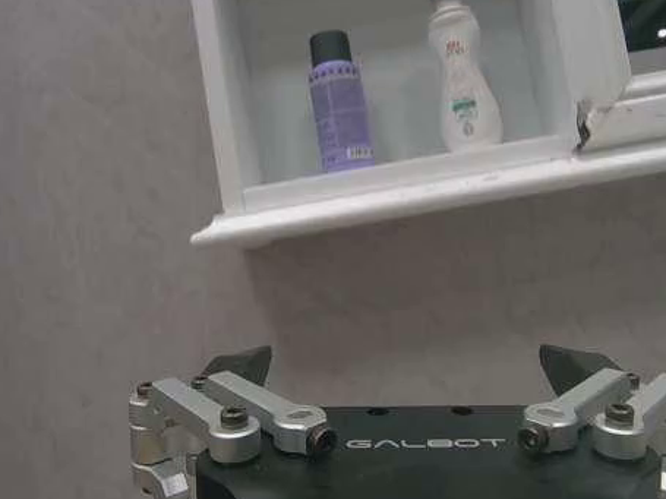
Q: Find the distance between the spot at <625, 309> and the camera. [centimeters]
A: 53.9cm
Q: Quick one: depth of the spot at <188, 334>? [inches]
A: 23.3in
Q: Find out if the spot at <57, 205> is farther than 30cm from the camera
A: yes
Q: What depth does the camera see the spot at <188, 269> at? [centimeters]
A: 59.3cm
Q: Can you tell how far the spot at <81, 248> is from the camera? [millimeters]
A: 606mm
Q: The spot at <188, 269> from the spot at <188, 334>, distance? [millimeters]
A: 64mm
